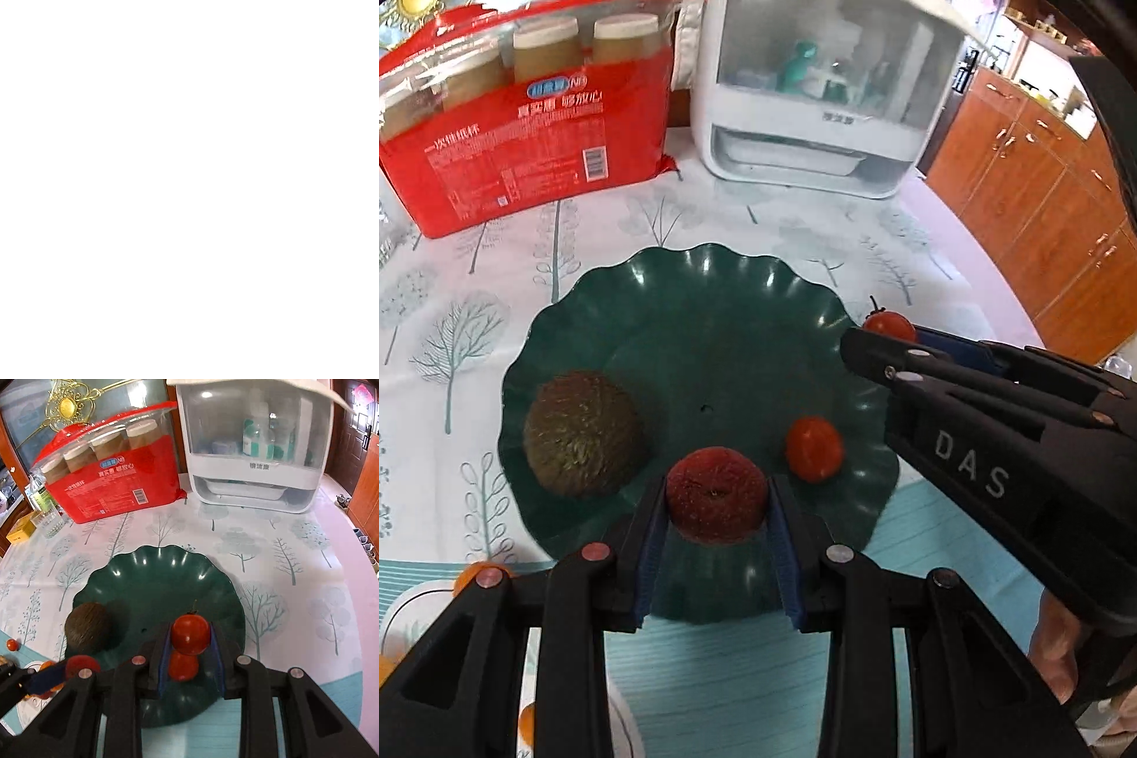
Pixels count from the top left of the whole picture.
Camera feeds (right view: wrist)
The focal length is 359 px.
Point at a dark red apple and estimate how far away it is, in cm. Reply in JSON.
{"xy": [716, 501], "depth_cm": 10.3}
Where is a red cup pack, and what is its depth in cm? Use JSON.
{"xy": [527, 128], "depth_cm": 21.4}
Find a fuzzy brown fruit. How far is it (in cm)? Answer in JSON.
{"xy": [582, 435], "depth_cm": 15.2}
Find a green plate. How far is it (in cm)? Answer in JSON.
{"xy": [713, 304], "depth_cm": 24.7}
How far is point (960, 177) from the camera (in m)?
1.29
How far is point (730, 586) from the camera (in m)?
0.16
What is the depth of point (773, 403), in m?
0.22
